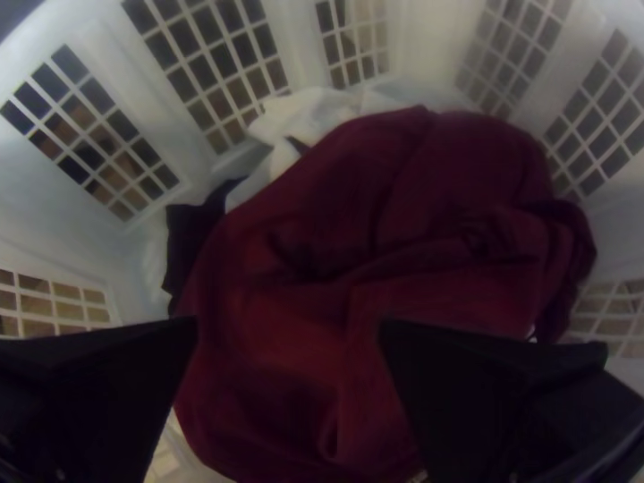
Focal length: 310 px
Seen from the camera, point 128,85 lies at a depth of 18.9 cm.
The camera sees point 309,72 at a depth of 28.2 cm.
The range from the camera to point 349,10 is 24.0 cm.
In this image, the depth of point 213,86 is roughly 24.2 cm.
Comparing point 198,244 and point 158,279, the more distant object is point 158,279.
